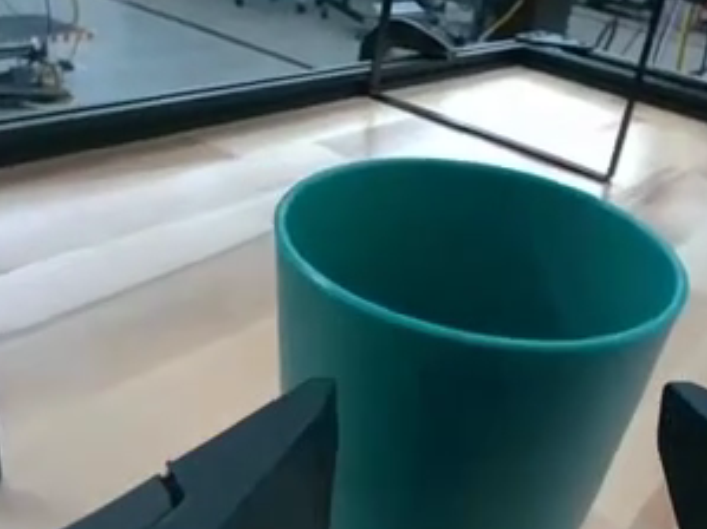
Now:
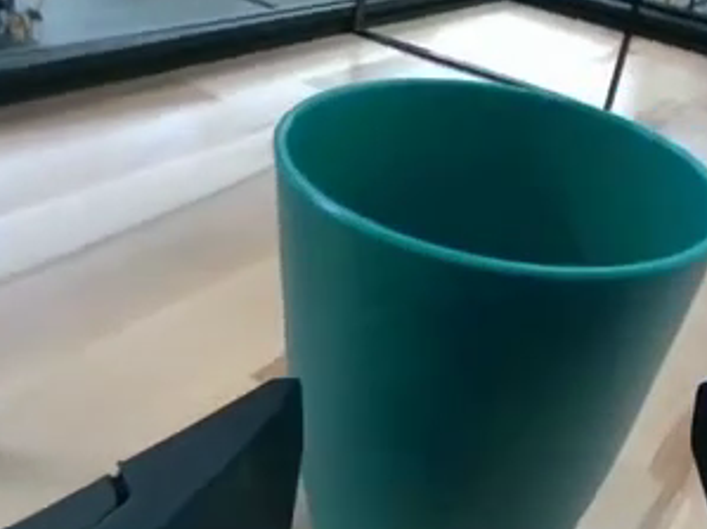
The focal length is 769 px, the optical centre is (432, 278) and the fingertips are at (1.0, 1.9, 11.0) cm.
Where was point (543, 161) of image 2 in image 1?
[520, 237]
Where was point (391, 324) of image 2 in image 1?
[374, 388]
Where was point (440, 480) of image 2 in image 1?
out of view
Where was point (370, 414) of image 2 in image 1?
[356, 470]
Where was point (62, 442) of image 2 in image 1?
[72, 483]
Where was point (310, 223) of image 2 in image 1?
[302, 292]
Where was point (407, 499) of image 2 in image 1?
out of view
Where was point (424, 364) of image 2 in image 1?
[404, 426]
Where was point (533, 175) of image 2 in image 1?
[515, 248]
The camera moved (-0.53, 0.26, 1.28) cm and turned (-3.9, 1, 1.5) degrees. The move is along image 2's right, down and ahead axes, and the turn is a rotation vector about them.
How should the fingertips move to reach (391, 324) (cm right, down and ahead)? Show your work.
Match in image 1: (374, 388)
Lens distortion: small
Corrected for the turn = (374, 388) rotated by (3.9, -1, -1.5) degrees = (363, 337)
Shift in x = 363 - 391 = -28 px
Pixels from centre = 363 - 432 = -69 px
Depth = (focal length * move right - pixels from centre * move ahead) / shift = (769 * (-0.53) - (-69) * 1.28) / (-28) = (-407.57 - (-88.32)) / (-28) = -319.25 / (-28) = 11.4 cm
Right of the camera = (x - centre x) * depth / focal length = (391 - 432) * 11.4 / 769 = -0.6 cm
Down from the camera = (y - centre y) * depth / focal length = (324 - 278) * 11.4 / 769 = 0.7 cm
From the fingertips = (right, down, depth) - fingertips = (-0.6, 0.7, 11.4) - (1.0, 1.9, 11.0) = (-1.6, -1.2, 0.4) cm
If I closed now, would that point be between the fingertips? maybe
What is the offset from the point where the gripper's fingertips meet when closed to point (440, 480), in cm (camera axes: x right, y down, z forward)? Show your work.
Match in image 1: out of view, so can't triangulate
Depth ≈ 12.9 cm
Right of the camera = (x - centre x) * depth / focal length = (440 - 432) * 12.9 / 769 = 0.1 cm
Down from the camera = (y - centre y) * depth / focal length = (480 - 278) * 12.9 / 769 = 3.4 cm
From the fingertips = (right, down, depth) - fingertips = (0.1, 3.4, 12.9) - (1.0, 1.9, 11.0) = (-0.9, 1.5, 1.9) cm
If I closed now, would that point be between the fingertips? no
